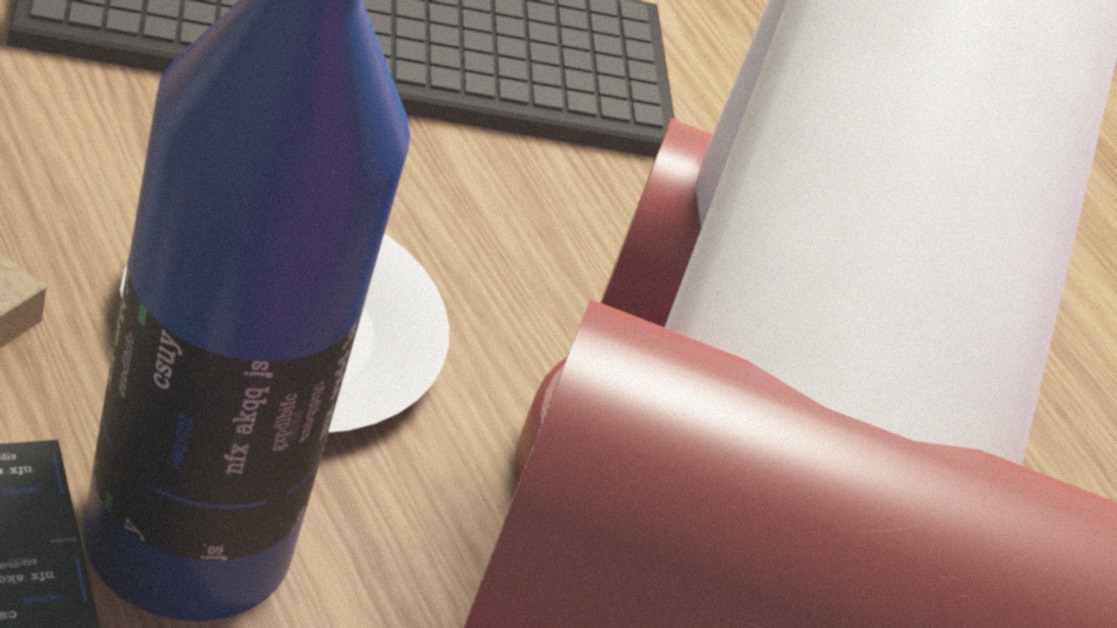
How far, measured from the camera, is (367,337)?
970 mm

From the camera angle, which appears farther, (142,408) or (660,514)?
(142,408)

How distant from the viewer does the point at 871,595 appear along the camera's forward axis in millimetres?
360

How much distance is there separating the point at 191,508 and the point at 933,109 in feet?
1.396

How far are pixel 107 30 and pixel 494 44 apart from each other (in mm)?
213

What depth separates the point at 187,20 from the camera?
108.3 cm

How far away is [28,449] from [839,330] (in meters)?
0.472

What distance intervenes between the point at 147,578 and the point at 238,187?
0.697 ft

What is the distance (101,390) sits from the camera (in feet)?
2.980

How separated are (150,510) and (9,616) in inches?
2.91

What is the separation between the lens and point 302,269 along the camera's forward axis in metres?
0.703

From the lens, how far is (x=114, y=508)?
2.646ft

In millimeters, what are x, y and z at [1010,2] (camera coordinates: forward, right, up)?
(463, 102, 70)

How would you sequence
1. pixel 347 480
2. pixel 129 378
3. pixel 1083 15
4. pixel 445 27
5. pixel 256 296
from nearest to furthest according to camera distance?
pixel 1083 15 < pixel 256 296 < pixel 129 378 < pixel 347 480 < pixel 445 27

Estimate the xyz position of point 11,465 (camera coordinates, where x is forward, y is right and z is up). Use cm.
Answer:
(78.8, -20.9, -5.8)

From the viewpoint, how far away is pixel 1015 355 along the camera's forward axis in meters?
0.422

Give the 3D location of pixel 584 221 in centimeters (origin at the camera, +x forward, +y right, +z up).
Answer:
(107.8, 1.3, 4.9)

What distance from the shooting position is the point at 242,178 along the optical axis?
676mm

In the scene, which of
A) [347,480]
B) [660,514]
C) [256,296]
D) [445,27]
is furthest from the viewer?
[445,27]

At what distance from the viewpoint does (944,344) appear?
1.339 ft

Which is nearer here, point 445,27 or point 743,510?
point 743,510

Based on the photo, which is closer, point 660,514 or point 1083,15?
point 660,514
